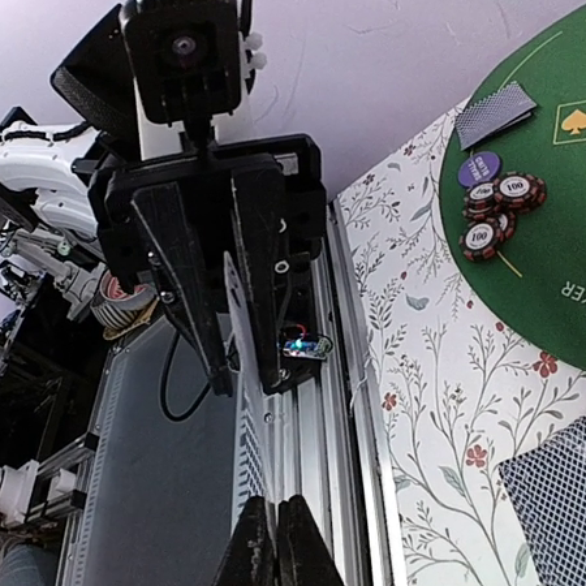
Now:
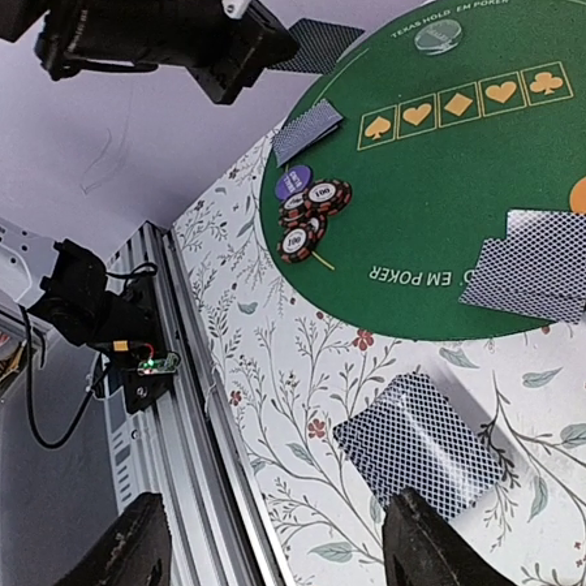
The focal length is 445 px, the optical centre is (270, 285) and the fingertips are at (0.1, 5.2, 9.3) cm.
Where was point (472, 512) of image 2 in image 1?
out of view
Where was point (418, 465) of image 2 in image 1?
[584, 526]
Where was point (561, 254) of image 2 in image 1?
out of view
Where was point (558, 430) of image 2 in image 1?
out of view
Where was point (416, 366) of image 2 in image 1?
out of view
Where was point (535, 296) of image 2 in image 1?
out of view
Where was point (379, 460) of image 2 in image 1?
[544, 511]
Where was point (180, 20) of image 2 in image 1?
out of view
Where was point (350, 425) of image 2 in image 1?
[520, 463]
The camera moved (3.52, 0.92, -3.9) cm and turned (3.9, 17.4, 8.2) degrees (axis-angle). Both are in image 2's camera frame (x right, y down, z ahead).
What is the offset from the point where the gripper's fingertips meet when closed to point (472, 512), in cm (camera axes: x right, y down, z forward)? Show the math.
In image 1: out of view, so can't triangulate
Estimated depth: about 22.2 cm
Right of the camera: about 12.0 cm
Down from the camera: about 13.5 cm
From the fingertips = (right, down, depth) - fingertips = (12.0, 13.5, 22.2) - (0.1, 5.2, 9.3) = (11.9, 8.3, 12.9) cm
Between the fingers? no
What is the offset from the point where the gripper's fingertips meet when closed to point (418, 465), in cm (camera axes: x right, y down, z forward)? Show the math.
In image 1: (584, 526)
Lens distortion: too large to triangulate
Estimated depth: about 24.3 cm
Right of the camera: about 8.9 cm
Down from the camera: about 10.8 cm
From the fingertips = (right, down, depth) - fingertips = (8.9, 10.8, 24.3) - (0.1, 5.2, 9.3) = (8.8, 5.6, 15.0) cm
Between the fingers? no
